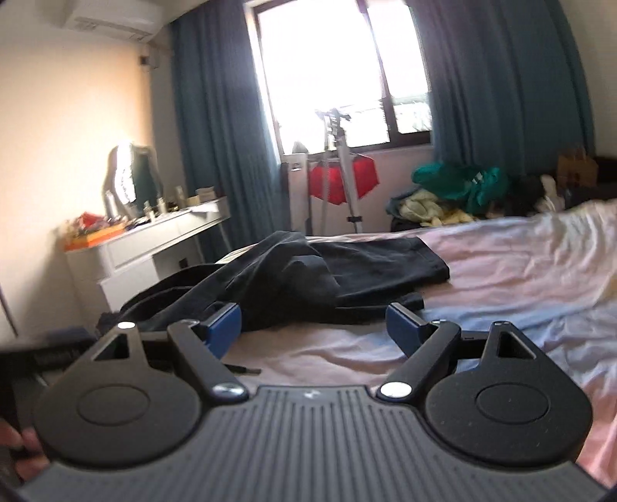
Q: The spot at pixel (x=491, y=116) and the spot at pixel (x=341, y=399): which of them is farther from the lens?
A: The spot at pixel (x=491, y=116).
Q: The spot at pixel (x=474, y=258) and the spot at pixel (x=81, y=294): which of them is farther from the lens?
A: The spot at pixel (x=81, y=294).
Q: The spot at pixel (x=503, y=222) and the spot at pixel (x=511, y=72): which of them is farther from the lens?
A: The spot at pixel (x=511, y=72).
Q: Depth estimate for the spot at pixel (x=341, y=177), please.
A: Around 1493mm.
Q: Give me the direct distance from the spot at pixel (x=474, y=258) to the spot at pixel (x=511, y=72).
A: Around 1602mm.
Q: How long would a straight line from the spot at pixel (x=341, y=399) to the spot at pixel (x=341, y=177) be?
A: Around 1493mm.
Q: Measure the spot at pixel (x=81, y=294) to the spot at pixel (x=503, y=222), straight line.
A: Around 1832mm.
